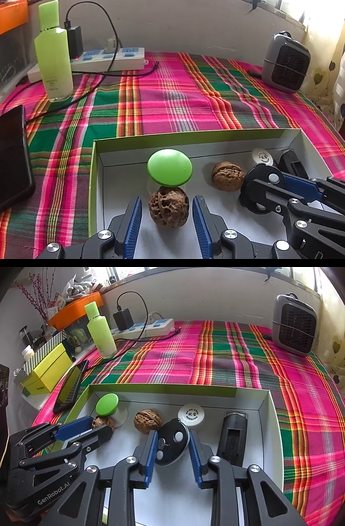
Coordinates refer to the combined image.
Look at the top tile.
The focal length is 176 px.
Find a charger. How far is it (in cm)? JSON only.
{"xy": [75, 42], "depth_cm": 25.2}
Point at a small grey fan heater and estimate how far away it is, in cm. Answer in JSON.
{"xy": [285, 61], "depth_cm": 27.7}
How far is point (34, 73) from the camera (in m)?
0.255
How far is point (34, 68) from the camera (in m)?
0.263
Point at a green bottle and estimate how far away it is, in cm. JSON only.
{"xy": [54, 55], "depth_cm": 17.1}
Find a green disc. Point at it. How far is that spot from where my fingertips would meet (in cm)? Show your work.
Where the fingertips would meet: at (166, 201), depth ≈ 13.1 cm
Green disc: at (169, 166), depth ≈ 12.6 cm
Forward = object depth - fingertip depth = 12.6 - 13.1 = -0.5 cm
Right of the fingertips ≈ 0.2 cm
Down from the fingertips ≈ -2.7 cm
Total distance = sqrt(forward^2 + right^2 + down^2) = sqrt((-0.5)^2 + 0.2^2 + (-2.7)^2) = 2.8 cm
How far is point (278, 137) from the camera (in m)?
0.177
